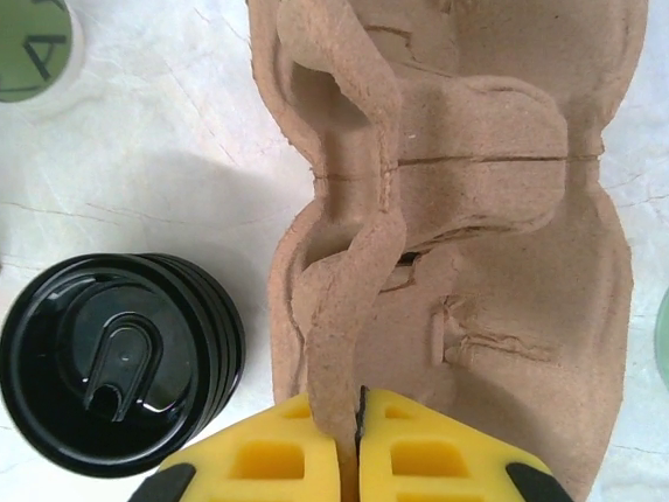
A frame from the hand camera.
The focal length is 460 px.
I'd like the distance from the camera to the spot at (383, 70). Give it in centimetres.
Roughly 7.5 cm
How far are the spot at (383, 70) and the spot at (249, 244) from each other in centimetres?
Roughly 17.3 cm
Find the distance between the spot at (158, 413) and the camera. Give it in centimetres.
Roughly 19.9 cm
